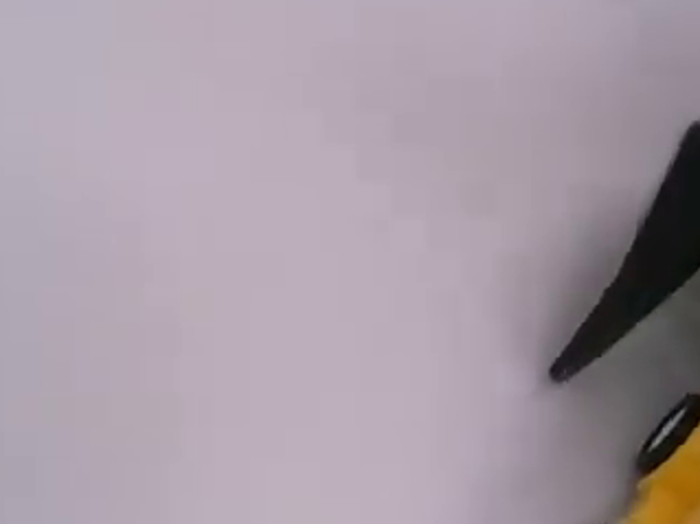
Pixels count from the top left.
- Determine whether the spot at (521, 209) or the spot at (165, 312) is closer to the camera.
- the spot at (165, 312)
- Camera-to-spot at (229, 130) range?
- 0.27 meters
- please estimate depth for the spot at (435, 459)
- 0.23 meters
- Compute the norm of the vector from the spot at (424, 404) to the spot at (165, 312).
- 0.08 meters
